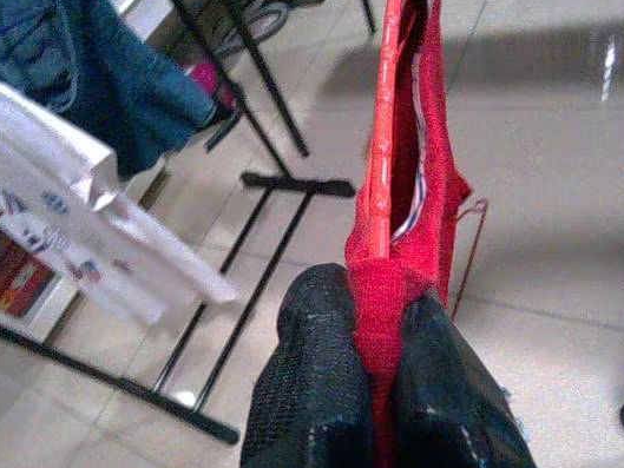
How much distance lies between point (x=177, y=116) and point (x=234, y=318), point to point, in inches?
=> 19.8 in.
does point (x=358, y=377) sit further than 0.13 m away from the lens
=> No.
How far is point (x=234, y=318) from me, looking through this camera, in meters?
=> 1.134 m.
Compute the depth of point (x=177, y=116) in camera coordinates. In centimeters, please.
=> 84.6 cm.
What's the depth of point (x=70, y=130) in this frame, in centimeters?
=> 67.7 cm.
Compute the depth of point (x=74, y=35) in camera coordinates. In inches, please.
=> 27.9 in.
